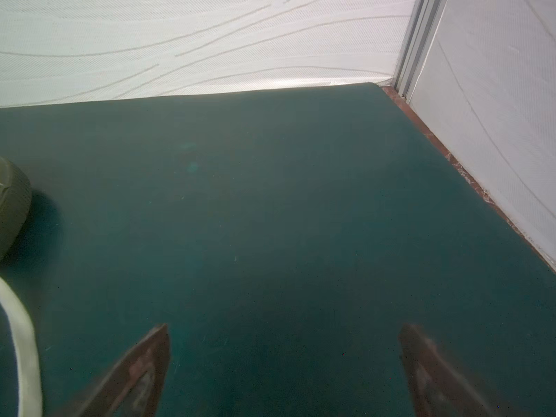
Q: The surface at 416,136 and the surface at 190,190: which is further from the camera?
A: surface at 416,136
Q: Could you tell me how far apart the surface at 416,136 and the surface at 529,223 really are? Use centimeters. Leave out the unit.
A: 16.2
Q: camera to the surface at 88,60 distance pls
Use centimeters. Leave out the unit.
A: 35.0
Q: I'd like the distance from the camera to the surface at 95,366. Use centimeters. Leave out the unit.
A: 15.6
Q: Depth to the surface at 529,223, please. Use centimeters. Leave out the unit.
A: 26.3
Q: How far would I have to move to get from the surface at 104,119 to the surface at 95,366 in a straight line? Use centimeters. Leave out the unit.
A: 33.4
Q: Can you measure the surface at 88,60 to the surface at 418,50? Use centimeters. Leave out the unit.
A: 53.2
